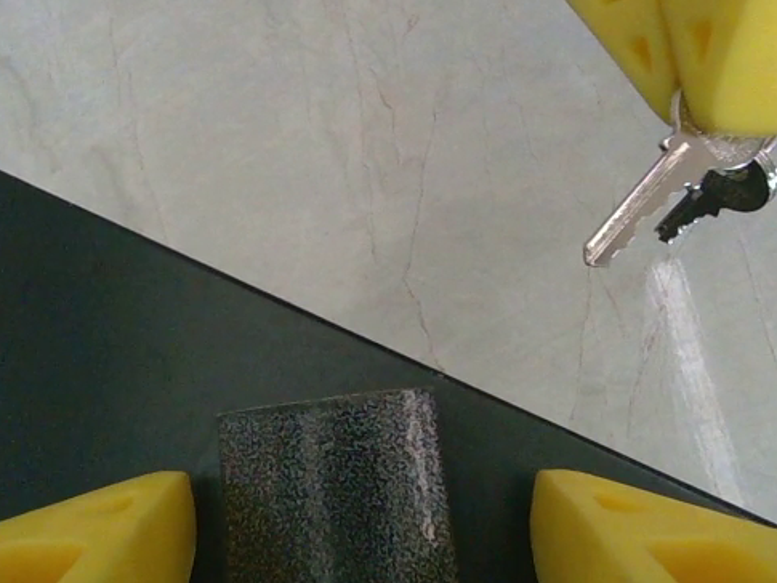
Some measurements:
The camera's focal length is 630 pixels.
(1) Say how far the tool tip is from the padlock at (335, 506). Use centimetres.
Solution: 1.5 cm
